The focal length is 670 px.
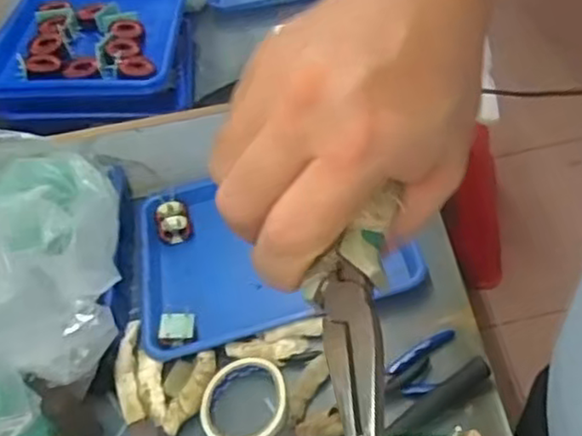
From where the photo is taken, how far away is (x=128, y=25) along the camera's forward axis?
1.023 meters

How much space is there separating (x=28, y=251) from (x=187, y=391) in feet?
0.768

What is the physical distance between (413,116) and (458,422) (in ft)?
1.792

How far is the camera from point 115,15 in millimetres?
1056

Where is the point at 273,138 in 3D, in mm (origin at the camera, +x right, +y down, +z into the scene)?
(-6, -29, 243)

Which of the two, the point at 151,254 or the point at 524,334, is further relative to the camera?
the point at 524,334

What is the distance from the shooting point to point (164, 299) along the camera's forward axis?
83.0cm

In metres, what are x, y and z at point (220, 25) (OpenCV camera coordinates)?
(-0.129, -0.357, 1.234)

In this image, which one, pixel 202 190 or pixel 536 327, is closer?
pixel 202 190

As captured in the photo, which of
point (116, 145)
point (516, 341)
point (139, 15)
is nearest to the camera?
point (116, 145)

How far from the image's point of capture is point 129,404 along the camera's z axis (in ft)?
2.562

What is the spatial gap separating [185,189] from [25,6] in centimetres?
43.8

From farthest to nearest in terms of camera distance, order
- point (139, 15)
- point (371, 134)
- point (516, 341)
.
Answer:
point (516, 341), point (139, 15), point (371, 134)

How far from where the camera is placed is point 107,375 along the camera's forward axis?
79.9cm

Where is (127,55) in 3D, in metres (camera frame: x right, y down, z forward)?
(-0.230, -0.232, 0.966)

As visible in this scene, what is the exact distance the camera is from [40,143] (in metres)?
0.876

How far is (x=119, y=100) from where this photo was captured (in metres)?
0.964

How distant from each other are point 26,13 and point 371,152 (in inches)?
39.53

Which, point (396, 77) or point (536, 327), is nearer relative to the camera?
point (396, 77)

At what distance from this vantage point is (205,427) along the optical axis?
2.416 ft

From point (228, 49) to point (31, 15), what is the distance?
354 mm

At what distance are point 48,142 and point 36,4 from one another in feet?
1.113

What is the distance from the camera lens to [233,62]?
1301 mm
